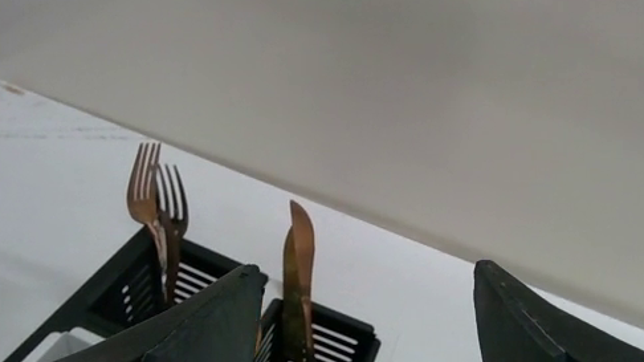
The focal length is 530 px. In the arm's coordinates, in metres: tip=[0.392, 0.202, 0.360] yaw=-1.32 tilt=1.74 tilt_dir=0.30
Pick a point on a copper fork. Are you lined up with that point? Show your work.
Copper fork: at (142, 203)
Where the gripper would land, going straight down: below the picture
Offset right in the picture ≈ -0.141 m
Offset up in the picture ≈ 0.198 m
Picture right, in the arm's axes = (cos(yaw), sin(yaw)) = (cos(-1.32), sin(-1.32)) = (0.248, -0.969)
Picture up, in the arm's axes = (-sin(yaw), cos(yaw)) = (0.969, 0.248)
Move = offset right * picture right + offset up * picture up = -0.141 * (0.248, -0.969) + 0.198 * (0.969, 0.248) = (0.157, 0.186) m
Target = tip + move = (0.392, 0.202) + (0.157, 0.186) = (0.549, 0.388) m
Distance to move = sqrt(0.157^2 + 0.186^2) = 0.243 m
Lined up (within 0.02 m)? 0.243 >= 0.02, so no
